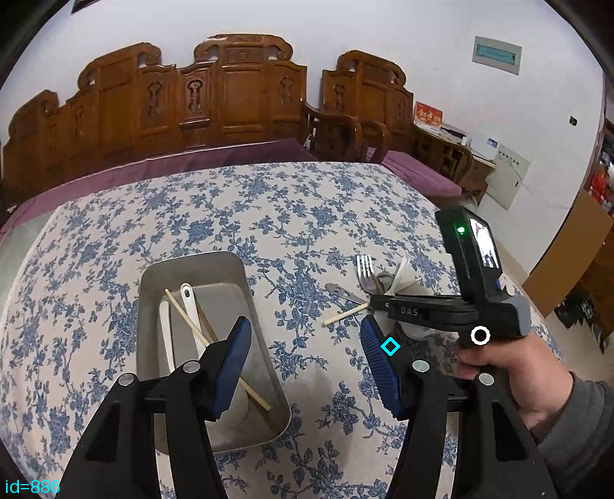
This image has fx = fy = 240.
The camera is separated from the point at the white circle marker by 15 cm.
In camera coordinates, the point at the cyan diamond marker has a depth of 9 cm.
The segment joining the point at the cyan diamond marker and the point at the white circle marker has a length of 12 cm.
